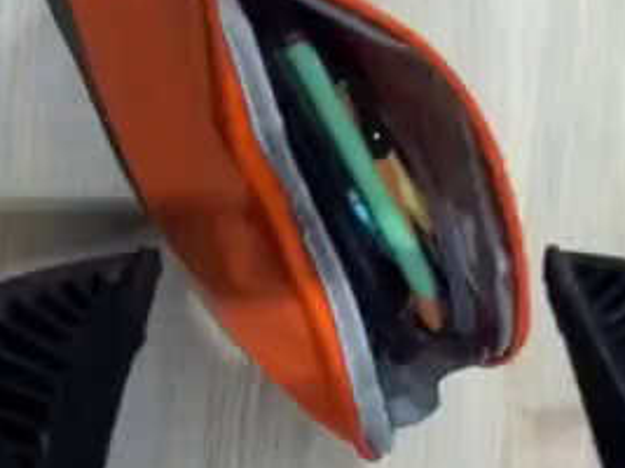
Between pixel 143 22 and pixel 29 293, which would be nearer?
pixel 29 293

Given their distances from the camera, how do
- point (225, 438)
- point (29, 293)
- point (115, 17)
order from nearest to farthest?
point (29, 293)
point (115, 17)
point (225, 438)

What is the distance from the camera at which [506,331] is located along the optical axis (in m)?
0.301

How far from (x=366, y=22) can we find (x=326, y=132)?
0.199 feet

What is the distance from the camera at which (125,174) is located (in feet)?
1.106

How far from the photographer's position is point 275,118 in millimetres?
265

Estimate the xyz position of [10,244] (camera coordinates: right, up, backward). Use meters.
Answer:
(-0.114, -0.004, -0.331)

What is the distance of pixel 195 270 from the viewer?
0.323 meters

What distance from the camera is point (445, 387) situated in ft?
1.262

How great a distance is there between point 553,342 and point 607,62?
13.4cm

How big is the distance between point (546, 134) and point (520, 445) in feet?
0.474

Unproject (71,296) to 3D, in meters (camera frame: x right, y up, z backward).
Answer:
(-0.048, -0.012, -0.174)

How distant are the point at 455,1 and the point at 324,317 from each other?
6.64 inches

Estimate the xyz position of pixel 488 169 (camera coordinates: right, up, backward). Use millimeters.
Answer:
(55, 20, -267)

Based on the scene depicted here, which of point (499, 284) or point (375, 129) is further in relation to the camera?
point (375, 129)

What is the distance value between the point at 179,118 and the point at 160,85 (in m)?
0.012

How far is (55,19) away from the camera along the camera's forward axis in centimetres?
32.5

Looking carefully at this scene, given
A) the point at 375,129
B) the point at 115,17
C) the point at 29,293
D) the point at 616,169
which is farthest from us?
the point at 616,169

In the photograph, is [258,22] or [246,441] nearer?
[258,22]

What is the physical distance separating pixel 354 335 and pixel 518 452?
0.157m

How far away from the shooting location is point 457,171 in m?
0.287

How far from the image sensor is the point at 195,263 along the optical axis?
31.8 cm

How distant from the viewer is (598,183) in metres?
0.398
